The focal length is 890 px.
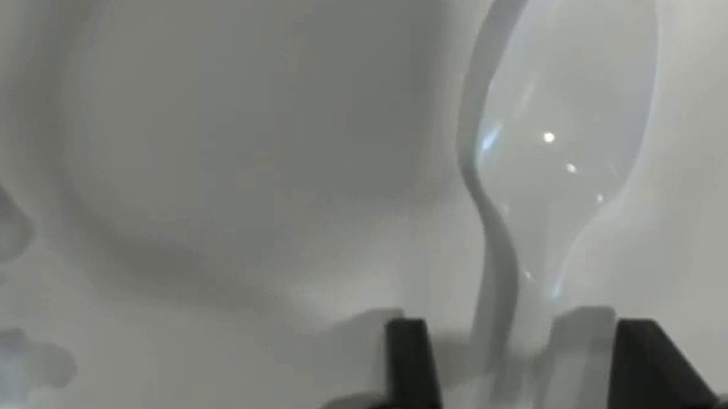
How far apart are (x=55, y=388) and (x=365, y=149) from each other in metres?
0.075

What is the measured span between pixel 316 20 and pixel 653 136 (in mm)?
66

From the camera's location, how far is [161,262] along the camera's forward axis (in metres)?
0.165

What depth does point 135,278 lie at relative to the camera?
0.543 feet

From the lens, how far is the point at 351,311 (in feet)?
0.558

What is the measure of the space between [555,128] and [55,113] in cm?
8.9

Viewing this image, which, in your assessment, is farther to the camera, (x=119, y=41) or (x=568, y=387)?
(x=568, y=387)

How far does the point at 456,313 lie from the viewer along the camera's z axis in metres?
0.172

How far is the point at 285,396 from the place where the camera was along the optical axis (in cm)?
17.3

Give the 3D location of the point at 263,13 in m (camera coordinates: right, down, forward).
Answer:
(-0.017, -0.033, 0.157)

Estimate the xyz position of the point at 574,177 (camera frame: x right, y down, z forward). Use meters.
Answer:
(0.039, -0.005, 0.165)

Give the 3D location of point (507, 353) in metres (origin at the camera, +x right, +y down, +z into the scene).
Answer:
(0.028, 0.030, 0.174)

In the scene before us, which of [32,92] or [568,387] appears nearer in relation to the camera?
[32,92]

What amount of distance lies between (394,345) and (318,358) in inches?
0.99

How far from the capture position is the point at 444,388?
0.175 metres

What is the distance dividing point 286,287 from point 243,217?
16 mm

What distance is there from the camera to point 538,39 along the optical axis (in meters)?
0.159

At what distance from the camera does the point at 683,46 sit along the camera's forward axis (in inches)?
6.44

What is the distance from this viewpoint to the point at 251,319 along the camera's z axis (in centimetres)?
16.9
